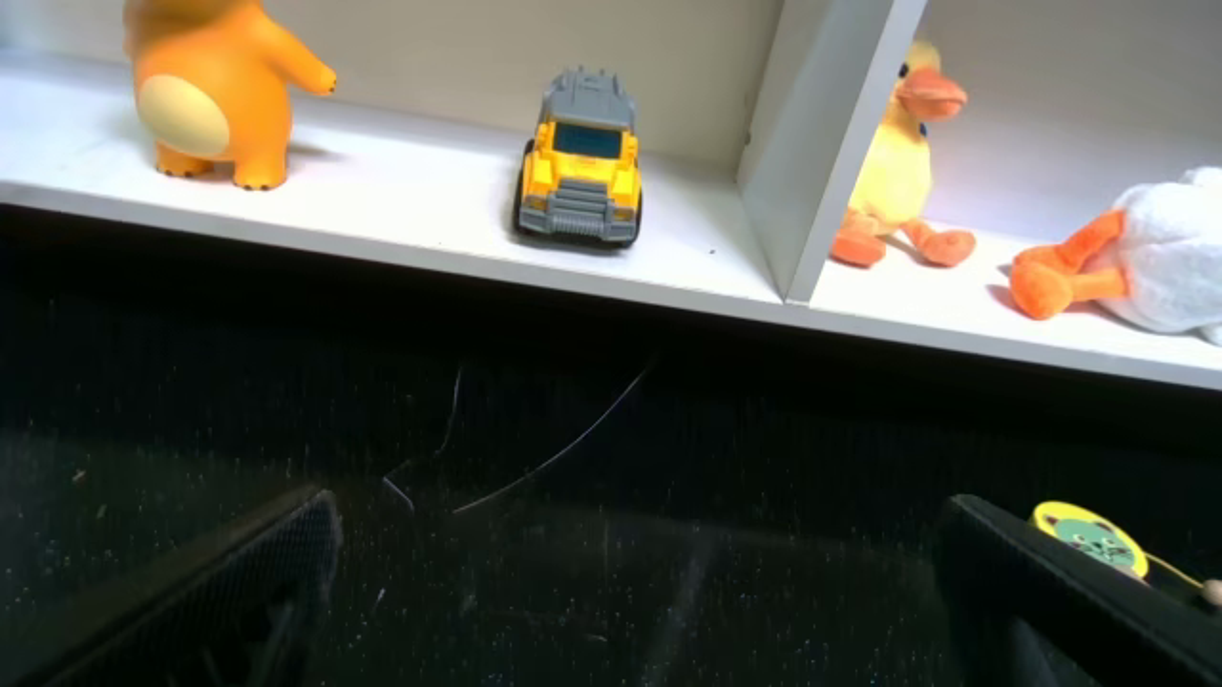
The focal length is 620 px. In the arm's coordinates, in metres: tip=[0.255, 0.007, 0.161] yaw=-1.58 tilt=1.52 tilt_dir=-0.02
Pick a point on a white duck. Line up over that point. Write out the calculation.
White duck: pixel (1138, 264)
Going straight down, the gripper lands: below the image
Offset right in the image ~ 0.295 m
Offset up in the image ~ 0.259 m
Image right, in the arm's axes = (cos(yaw), sin(yaw)) = (cos(-1.58), sin(-1.58)) = (-0.009, -1.000)
Image up, in the arm's axes = (-sin(yaw), cos(yaw)) = (1.000, -0.009)
Move = offset right * image right + offset up * image up = 0.295 * (-0.009, -1.000) + 0.259 * (1.000, -0.009) = (0.256, -0.297) m
Goal = tip + move = (0.255, 0.007) + (0.256, -0.297) = (0.511, -0.290) m
Distance to move = sqrt(0.256**2 + (-0.297)**2) = 0.392 m
Lined up already (within 0.02 m)? 0.392 >= 0.02, so no
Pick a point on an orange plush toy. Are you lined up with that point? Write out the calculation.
Orange plush toy: pixel (218, 58)
Going straight down, the gripper lands: below the image
Offset right in the image ~ -0.188 m
Offset up in the image ~ 0.236 m
Image right, in the arm's axes = (cos(yaw), sin(yaw)) = (cos(-1.58), sin(-1.58)) = (-0.009, -1.000)
Image up, in the arm's axes = (-sin(yaw), cos(yaw)) = (1.000, -0.009)
Move = offset right * image right + offset up * image up = -0.188 * (-0.009, -1.000) + 0.236 * (1.000, -0.009) = (0.238, 0.186) m
Goal = tip + move = (0.255, 0.007) + (0.238, 0.186) = (0.493, 0.193) m
Distance to move = sqrt(0.238**2 + 0.186**2) = 0.302 m
Lined up (within 0.02 m)? 0.302 >= 0.02, so no
